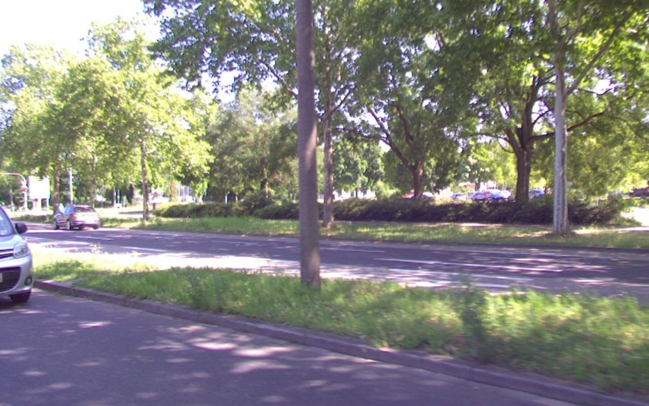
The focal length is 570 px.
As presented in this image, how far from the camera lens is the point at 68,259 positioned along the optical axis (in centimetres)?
1194

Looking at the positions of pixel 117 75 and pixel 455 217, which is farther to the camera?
pixel 117 75

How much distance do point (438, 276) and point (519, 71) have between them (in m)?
17.0

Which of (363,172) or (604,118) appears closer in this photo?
(604,118)

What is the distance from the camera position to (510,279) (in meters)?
8.95

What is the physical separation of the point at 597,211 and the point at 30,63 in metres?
58.4

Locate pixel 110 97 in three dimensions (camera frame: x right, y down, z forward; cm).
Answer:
(-1455, -698, 3963)

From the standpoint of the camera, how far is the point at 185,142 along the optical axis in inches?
1522

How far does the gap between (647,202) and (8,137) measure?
182 ft

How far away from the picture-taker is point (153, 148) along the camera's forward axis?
42959mm

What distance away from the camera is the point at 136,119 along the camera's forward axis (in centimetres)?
3850

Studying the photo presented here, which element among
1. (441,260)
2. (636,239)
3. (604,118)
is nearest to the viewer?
(441,260)

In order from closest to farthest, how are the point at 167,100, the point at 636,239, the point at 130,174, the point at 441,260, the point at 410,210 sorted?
the point at 441,260, the point at 636,239, the point at 410,210, the point at 167,100, the point at 130,174

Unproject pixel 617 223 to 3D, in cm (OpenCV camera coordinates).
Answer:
(1218, 84, 2315)

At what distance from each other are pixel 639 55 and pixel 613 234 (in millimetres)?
6490

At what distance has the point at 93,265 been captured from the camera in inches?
410

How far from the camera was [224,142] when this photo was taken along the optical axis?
4759 centimetres

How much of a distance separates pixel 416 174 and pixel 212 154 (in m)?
15.9

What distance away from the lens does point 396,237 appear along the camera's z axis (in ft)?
70.6

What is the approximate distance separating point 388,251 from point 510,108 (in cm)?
1935

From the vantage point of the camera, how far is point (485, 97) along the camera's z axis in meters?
25.7

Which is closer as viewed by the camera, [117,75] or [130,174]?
[117,75]

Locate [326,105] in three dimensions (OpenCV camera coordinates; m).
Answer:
(0.14, -4.60, 27.68)
